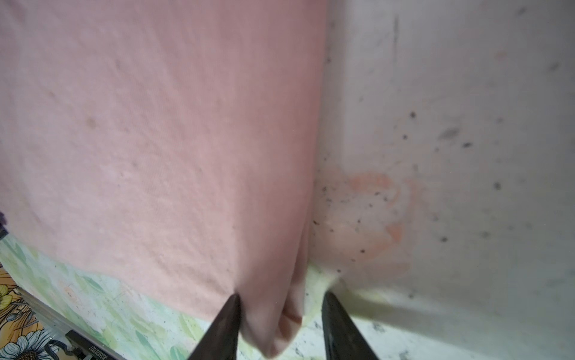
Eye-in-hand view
Question: Is my end effector aligned on the T-shirt located at (156, 140) inside 1.4 inches? Return a boolean.
Answer: False

Question: How far off is the T-shirt located at (156, 140) from whoever took this picture? I need it in inches. A rough figure will do.
Answer: 3 inches.

